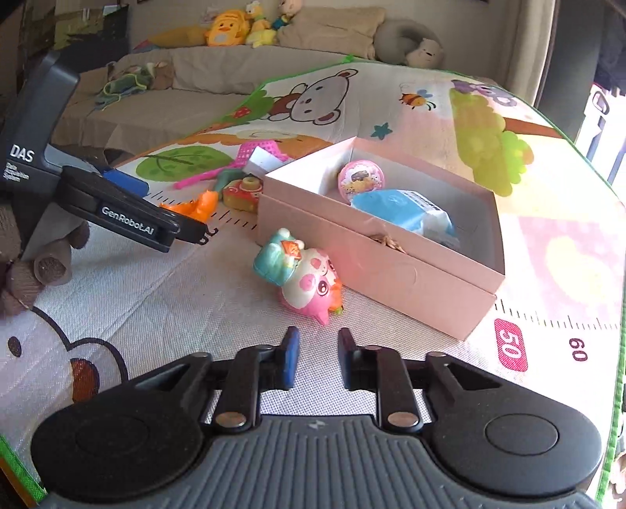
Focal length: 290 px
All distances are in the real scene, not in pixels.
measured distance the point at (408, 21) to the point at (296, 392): 147.2 centimeters
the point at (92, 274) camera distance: 19.6 centimeters
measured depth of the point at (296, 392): 16.1 centimeters
